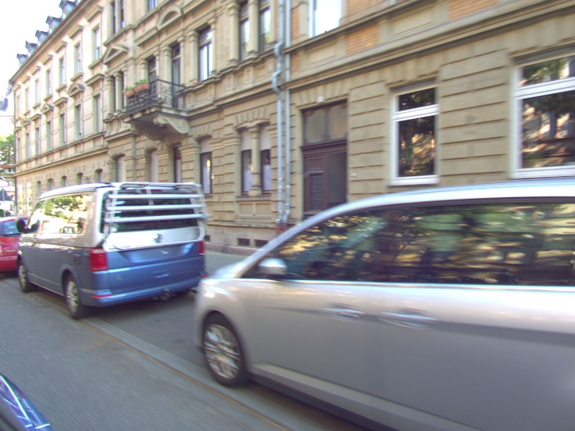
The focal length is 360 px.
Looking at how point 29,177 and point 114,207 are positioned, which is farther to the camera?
point 29,177

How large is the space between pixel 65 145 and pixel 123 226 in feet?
74.2

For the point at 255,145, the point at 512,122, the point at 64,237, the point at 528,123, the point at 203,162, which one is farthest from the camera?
the point at 203,162

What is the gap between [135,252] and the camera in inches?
207

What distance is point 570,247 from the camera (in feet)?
5.29

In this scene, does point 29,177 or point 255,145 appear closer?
point 255,145

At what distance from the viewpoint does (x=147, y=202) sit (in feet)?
17.7

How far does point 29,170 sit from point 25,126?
336 centimetres

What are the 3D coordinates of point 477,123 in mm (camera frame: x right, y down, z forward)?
(3528, -1663, 6611)

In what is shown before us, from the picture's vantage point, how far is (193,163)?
13146mm

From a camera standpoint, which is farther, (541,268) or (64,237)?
(64,237)

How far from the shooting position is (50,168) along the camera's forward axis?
2502 centimetres

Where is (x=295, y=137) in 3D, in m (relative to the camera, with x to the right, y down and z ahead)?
(0.22, -2.03, 9.74)

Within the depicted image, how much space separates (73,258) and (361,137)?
6084 mm

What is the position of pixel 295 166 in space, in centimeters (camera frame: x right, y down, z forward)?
(23, -126, 973)

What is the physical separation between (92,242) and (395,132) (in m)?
6.23

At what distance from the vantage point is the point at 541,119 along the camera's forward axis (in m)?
6.50

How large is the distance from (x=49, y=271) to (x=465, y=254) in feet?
20.0

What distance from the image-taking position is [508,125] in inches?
245

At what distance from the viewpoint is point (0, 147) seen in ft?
145

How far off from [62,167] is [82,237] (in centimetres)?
2198

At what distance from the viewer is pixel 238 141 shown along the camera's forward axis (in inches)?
447

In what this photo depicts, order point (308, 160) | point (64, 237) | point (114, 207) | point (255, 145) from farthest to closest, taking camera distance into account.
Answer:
1. point (255, 145)
2. point (308, 160)
3. point (64, 237)
4. point (114, 207)
